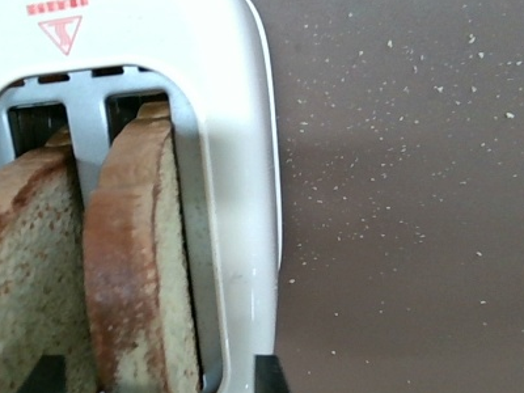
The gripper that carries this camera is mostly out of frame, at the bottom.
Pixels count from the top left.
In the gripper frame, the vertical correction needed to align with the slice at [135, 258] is 2 inches up.
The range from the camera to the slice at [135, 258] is 5 inches.
